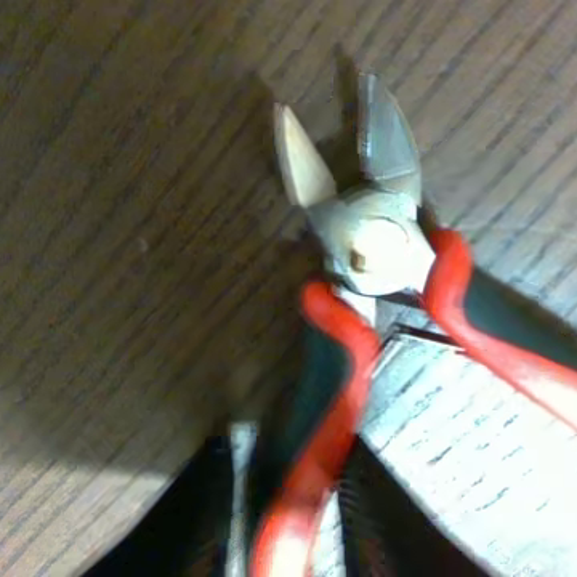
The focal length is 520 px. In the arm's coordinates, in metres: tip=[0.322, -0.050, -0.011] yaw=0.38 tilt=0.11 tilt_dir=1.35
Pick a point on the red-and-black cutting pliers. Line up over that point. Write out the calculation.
Red-and-black cutting pliers: at (387, 258)
Spot straight below the gripper: (276, 476)
Error right in the image: about 0.016 m
Error up in the image: about 0.043 m
Image right, in the arm's axes = (cos(yaw), sin(yaw)) = (cos(0.38), sin(0.38)) = (0.929, 0.371)
Image up, in the arm's axes = (-sin(yaw), cos(yaw)) = (-0.371, 0.929)
Move = error right * image right + error up * image up = 0.016 * (0.929, 0.371) + 0.043 * (-0.371, 0.929) = (-0.001, 0.046) m
Target = tip + move = (0.322, -0.050) + (-0.001, 0.046) = (0.321, -0.004) m
Length of the move = sqrt((-0.001)^2 + 0.046^2) = 0.046 m
Lined up to begin with (within 0.02 m)? 0.046 >= 0.02, so no
